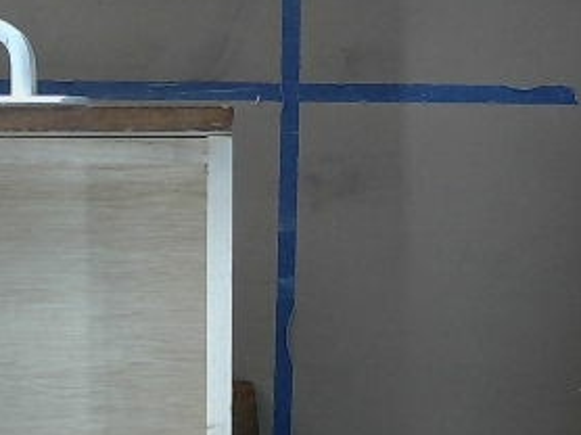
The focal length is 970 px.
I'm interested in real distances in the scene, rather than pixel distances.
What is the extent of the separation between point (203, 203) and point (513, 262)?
0.211 metres

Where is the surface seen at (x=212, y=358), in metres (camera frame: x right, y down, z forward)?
(-0.029, 0.052, 0.356)

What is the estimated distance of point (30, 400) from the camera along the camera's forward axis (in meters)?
0.397

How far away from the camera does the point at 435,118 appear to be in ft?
1.686

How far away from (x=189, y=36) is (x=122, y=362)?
0.609ft

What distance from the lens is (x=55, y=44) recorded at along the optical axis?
1.636 feet

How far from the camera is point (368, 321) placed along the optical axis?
0.531 metres

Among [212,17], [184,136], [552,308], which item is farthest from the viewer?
[552,308]

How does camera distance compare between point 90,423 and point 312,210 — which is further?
point 312,210

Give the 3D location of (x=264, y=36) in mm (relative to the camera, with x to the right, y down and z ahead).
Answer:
(-14, -95, 502)

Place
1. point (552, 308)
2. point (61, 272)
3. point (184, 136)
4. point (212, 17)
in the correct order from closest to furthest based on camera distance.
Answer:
point (184, 136) < point (61, 272) < point (212, 17) < point (552, 308)

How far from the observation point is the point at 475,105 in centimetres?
51.4

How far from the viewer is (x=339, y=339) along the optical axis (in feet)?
1.744

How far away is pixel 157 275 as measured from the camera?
0.395 m

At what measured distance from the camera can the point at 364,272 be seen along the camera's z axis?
0.526 meters

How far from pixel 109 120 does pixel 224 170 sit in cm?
4.6

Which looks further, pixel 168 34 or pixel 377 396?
pixel 377 396

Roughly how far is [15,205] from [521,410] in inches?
12.03

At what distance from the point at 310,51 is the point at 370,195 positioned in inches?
3.29

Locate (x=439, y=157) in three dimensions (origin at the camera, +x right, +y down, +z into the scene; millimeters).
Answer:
(80, -32, 518)

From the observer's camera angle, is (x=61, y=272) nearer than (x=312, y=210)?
Yes

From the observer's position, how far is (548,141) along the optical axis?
51.9 centimetres

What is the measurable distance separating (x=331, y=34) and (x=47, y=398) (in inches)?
9.21
